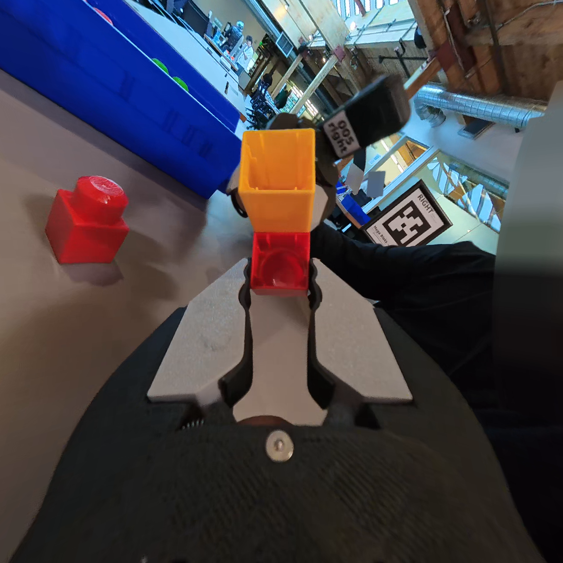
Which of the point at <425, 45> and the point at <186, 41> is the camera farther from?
The point at <425, 45>

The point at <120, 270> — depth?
Around 0.19 m

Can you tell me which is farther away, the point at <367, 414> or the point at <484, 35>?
The point at <484, 35>

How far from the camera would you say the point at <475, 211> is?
Around 3.97 m

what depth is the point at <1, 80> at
Around 0.22 m

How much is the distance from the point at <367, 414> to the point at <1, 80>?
Around 0.40 m

